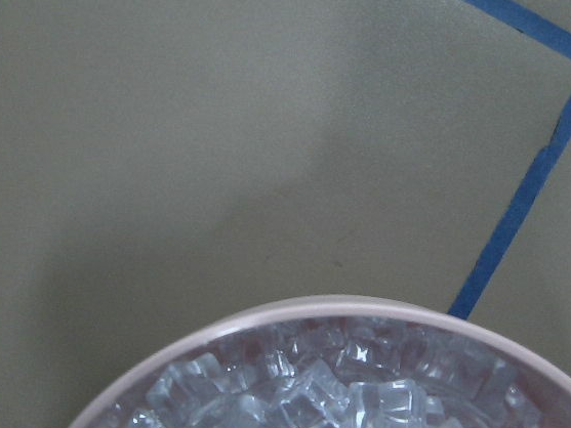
Which is at less depth: point (314, 24) or point (317, 389)?
Answer: point (317, 389)
For this image, determine the depth of point (119, 335).
Answer: 23.3 centimetres
Straight-line distance, point (331, 399) to point (317, 389)?
Answer: 0.6 centimetres
